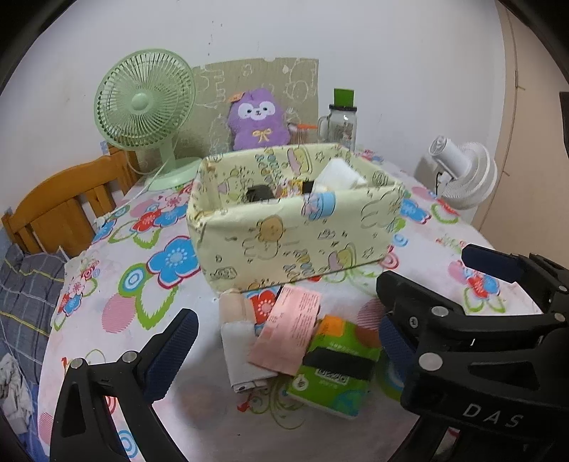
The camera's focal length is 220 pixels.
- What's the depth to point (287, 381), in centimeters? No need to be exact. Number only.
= 15
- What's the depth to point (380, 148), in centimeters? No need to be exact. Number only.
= 67
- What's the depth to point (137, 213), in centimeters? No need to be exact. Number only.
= 36
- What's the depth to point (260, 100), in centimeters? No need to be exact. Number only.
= 46
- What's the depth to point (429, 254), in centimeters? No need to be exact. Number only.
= 25
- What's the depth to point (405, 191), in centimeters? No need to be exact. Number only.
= 39
